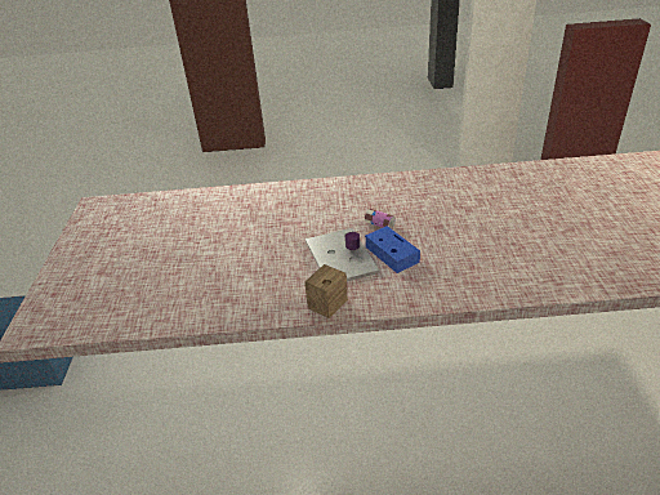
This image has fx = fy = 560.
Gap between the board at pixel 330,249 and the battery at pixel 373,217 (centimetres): 4
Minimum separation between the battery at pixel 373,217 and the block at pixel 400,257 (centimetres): 2
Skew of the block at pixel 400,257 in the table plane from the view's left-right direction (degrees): 58
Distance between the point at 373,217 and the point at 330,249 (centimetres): 13
